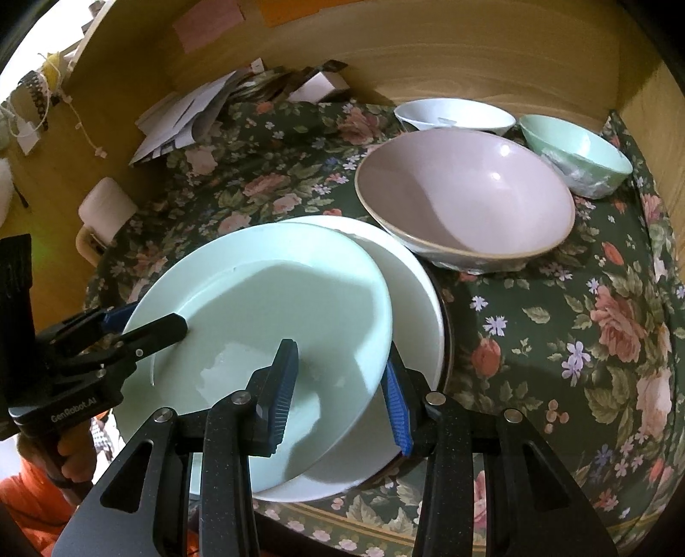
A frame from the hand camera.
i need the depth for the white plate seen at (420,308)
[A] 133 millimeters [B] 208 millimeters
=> [A]
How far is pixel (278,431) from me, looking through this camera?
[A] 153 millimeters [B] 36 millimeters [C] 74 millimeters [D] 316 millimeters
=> [C]
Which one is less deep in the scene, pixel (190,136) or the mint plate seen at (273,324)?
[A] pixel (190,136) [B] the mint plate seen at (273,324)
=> [B]
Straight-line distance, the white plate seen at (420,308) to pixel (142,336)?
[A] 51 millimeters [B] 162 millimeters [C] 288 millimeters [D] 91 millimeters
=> [B]
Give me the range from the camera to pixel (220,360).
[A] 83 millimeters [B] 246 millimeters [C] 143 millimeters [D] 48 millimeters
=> [C]
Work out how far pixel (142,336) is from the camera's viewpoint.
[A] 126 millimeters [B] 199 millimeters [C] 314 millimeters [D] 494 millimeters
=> [A]
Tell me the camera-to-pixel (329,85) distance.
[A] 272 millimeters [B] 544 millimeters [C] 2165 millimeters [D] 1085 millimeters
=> [A]
